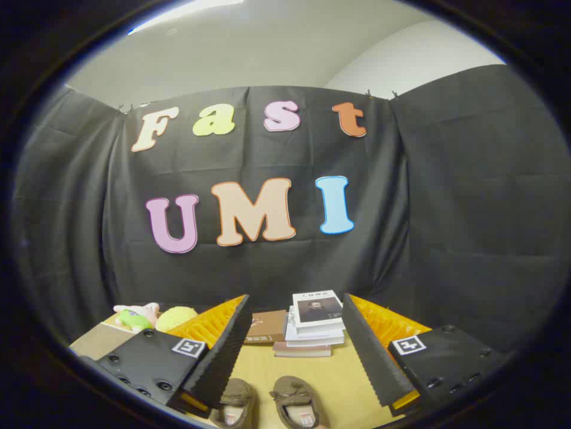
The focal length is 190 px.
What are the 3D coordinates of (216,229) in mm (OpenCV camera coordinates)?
(-318, 74, 863)

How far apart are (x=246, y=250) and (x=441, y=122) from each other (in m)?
1.231

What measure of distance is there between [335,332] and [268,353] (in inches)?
8.55

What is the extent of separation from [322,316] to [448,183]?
0.867 metres

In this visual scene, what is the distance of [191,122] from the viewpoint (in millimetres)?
878

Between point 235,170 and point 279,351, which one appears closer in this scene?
point 279,351

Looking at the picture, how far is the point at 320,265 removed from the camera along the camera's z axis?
91.1 centimetres

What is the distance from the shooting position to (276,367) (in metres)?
0.369

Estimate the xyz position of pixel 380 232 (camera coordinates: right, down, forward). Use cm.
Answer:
(48.4, 10.0, 90.6)

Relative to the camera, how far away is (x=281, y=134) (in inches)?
36.10

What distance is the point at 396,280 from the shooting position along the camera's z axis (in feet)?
2.936

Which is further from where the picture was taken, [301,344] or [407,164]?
[407,164]

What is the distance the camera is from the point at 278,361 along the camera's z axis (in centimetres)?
39.8

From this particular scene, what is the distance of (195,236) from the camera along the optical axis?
0.856 m

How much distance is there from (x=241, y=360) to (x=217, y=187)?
2.645 feet

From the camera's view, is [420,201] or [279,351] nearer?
[279,351]

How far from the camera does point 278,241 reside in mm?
897
